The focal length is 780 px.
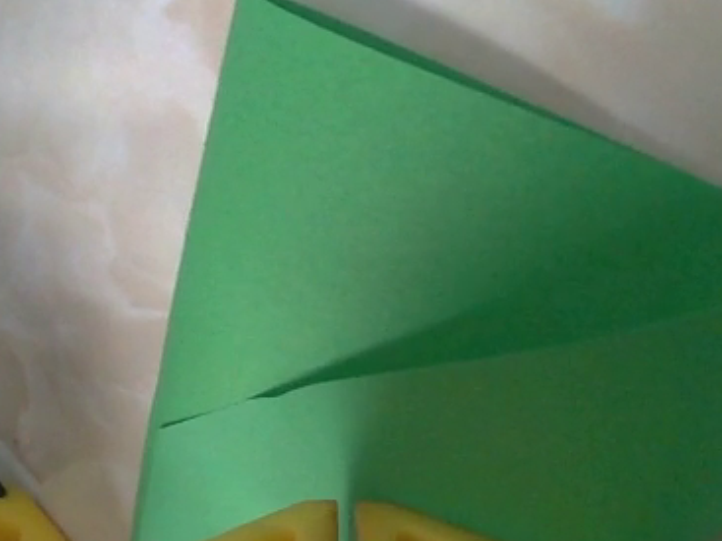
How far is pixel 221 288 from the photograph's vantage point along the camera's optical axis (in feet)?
0.34

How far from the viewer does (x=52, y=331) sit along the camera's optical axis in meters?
0.14

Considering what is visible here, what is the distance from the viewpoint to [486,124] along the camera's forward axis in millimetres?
74

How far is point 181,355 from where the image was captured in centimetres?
11.1

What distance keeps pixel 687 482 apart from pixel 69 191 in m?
0.10

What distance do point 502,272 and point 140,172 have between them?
6.2 cm

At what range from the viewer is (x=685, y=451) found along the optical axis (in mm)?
67

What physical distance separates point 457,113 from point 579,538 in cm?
4.3

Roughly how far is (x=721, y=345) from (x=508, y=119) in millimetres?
27

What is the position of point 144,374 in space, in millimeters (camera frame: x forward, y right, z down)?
(121, -34, 16)

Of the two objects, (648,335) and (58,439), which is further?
(58,439)

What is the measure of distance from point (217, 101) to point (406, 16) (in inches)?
1.17

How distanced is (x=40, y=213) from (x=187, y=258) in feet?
0.14

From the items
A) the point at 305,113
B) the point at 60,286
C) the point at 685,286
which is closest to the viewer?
the point at 685,286

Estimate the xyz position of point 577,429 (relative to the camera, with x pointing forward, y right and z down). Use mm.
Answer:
(73, 20, 15)

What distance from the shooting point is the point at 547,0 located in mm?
70

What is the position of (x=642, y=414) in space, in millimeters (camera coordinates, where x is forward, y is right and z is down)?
(69, 25, 13)

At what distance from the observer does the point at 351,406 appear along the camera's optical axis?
0.297 feet

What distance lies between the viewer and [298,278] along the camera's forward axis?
0.09 metres

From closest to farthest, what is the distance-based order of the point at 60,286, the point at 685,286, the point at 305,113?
the point at 685,286 < the point at 305,113 < the point at 60,286

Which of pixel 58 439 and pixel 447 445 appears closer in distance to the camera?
pixel 447 445

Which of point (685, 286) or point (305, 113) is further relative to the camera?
point (305, 113)

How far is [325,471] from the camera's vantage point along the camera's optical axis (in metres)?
0.10
